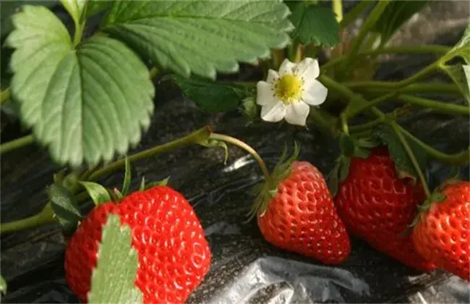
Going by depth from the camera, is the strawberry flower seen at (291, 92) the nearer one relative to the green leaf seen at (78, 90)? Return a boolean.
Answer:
false
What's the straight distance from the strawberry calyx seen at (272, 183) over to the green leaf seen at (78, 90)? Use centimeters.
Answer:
11.0
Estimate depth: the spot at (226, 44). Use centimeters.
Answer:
41.9
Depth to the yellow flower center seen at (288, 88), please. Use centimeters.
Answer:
50.5
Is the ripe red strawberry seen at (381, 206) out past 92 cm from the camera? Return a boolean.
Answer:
false
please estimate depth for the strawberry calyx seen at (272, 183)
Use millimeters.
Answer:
493
